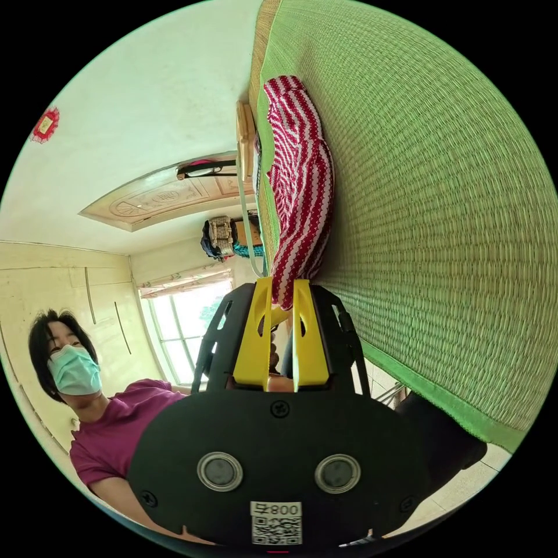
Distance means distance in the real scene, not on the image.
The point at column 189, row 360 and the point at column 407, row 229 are 4.59 metres apart.
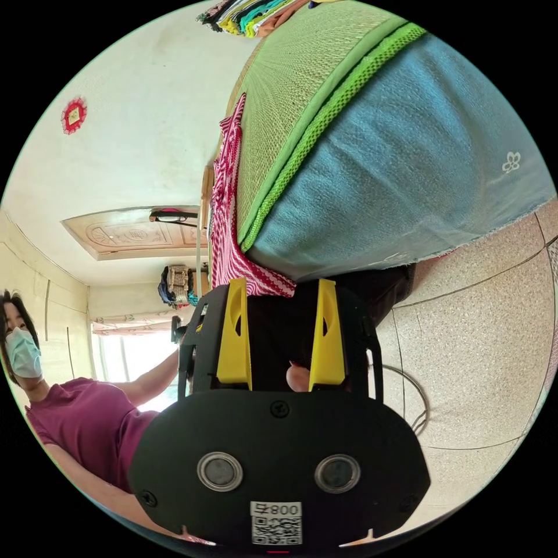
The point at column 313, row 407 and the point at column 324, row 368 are 0.02 metres apart.
